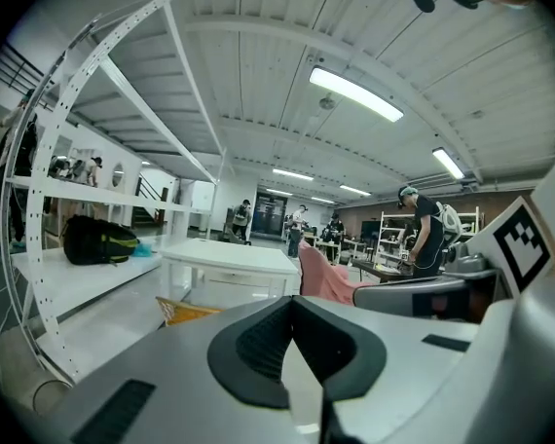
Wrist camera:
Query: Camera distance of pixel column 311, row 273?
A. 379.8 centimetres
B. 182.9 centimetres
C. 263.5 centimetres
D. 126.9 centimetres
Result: D. 126.9 centimetres
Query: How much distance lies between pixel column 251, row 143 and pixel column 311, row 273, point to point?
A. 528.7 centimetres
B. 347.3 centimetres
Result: B. 347.3 centimetres
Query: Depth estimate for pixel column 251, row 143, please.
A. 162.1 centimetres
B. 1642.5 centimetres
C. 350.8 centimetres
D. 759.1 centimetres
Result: C. 350.8 centimetres
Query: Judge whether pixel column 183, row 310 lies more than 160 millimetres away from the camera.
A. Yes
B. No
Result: A. Yes
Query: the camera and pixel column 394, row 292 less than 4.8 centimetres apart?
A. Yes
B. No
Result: B. No
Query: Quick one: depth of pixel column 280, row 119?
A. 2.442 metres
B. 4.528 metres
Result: A. 2.442 metres
